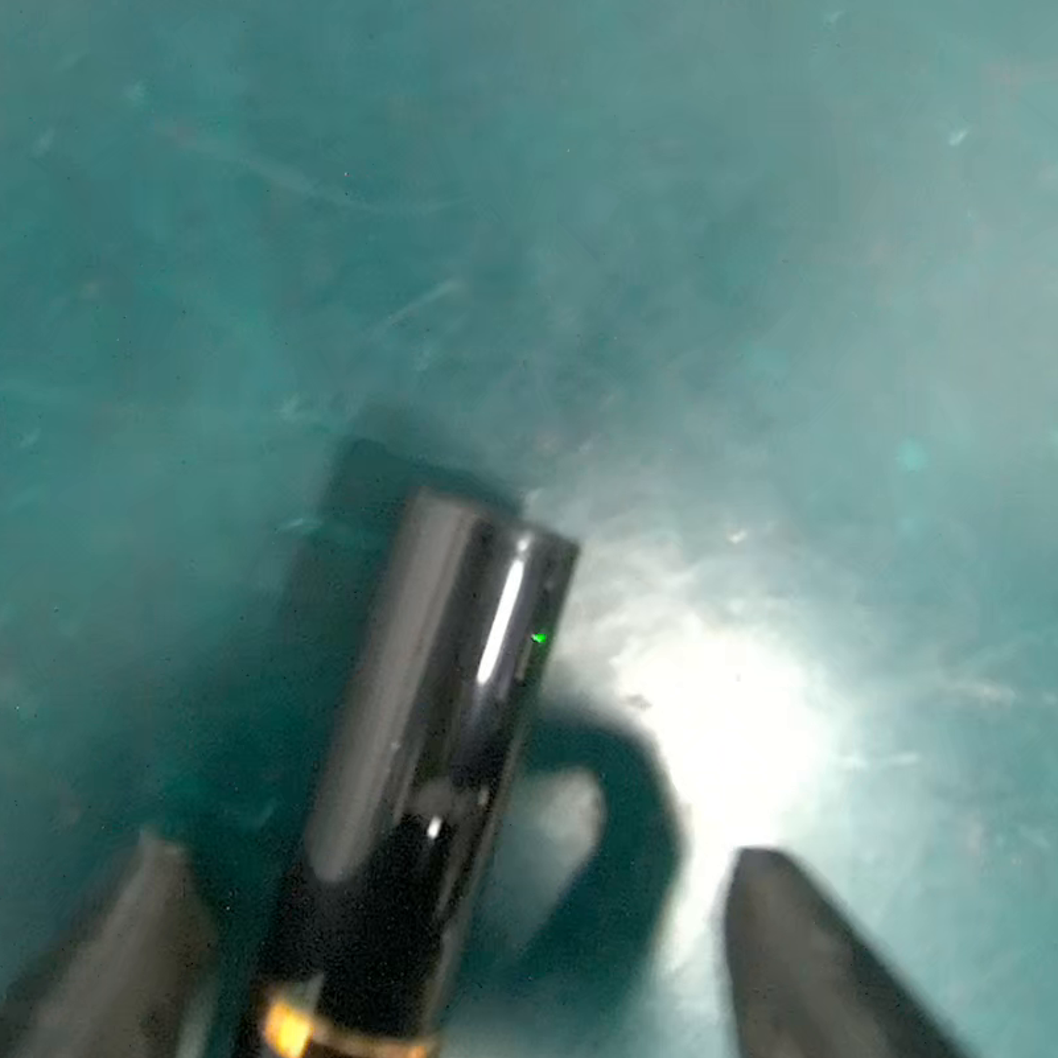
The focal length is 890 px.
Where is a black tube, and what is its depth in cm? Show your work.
Position in the image: (334, 1041)
Edges: (300, 847), (476, 897)
Apparent span = sqrt((476 - 300)^2 + (897 - 847)^2) = 183 px
Physical span: about 1.8 cm
Depth = focal length * physical span / apparent span = 890 * 1.8 / 183 = 8.8 cm
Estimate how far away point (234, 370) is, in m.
0.10
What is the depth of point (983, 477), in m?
0.11
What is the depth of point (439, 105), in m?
0.10
